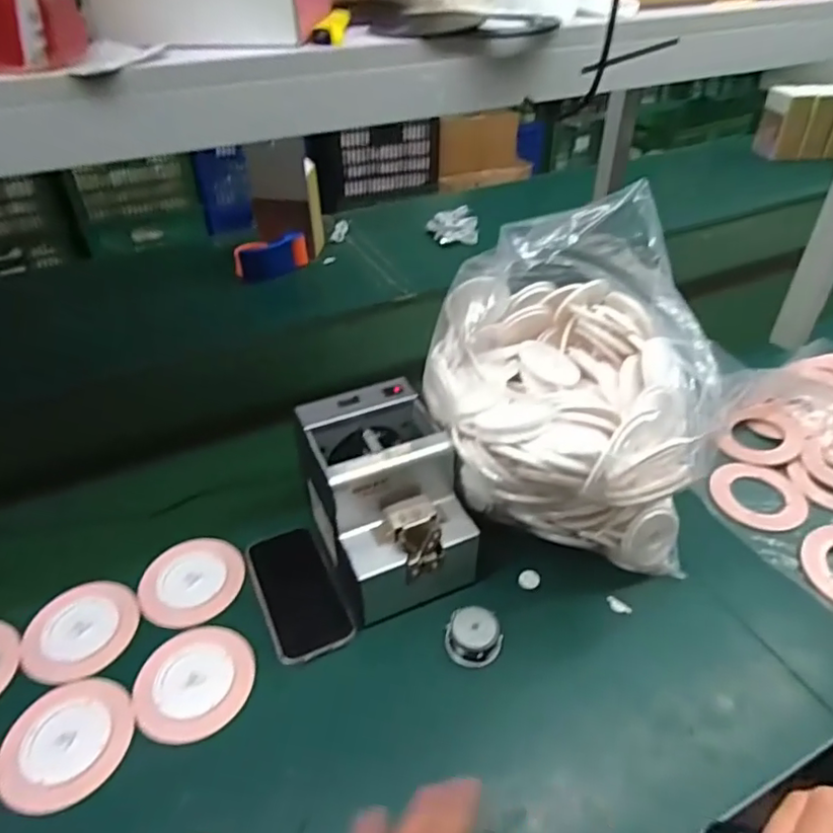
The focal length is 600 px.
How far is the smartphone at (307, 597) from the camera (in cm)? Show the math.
Edge pixels: (274, 536), (321, 655)
Physical size across the line of sight: about 12.7 cm
Apparent size = sqrt((321 - 274)^2 + (655 - 536)^2) = 128 px
Distance from the camera = focal length * physical size / apparent size = 600 * 12.7 / 128 = 59.5 cm
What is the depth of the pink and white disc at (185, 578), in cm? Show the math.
Edge pixels: (138, 584), (243, 584)
Physical size across the line of sight: about 10.7 cm
Apparent size = 243 - 138 = 105 px
Distance from the camera = focal length * physical size / apparent size = 600 * 10.7 / 105 = 61.1 cm
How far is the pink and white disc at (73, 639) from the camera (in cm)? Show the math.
Edge pixels: (26, 675), (132, 591)
Physical size across the line of sight: about 13.0 cm
Apparent size = sqrt((132 - 26)^2 + (675 - 591)^2) = 135 px
Distance from the camera = focal length * physical size / apparent size = 600 * 13.0 / 135 = 57.8 cm
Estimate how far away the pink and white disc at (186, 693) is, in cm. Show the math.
Edge pixels: (133, 686), (253, 685)
Physical size across the line of sight: about 10.7 cm
Apparent size = sqrt((253 - 133)^2 + (686 - 685)^2) = 120 px
Distance from the camera = focal length * physical size / apparent size = 600 * 10.7 / 120 = 53.5 cm
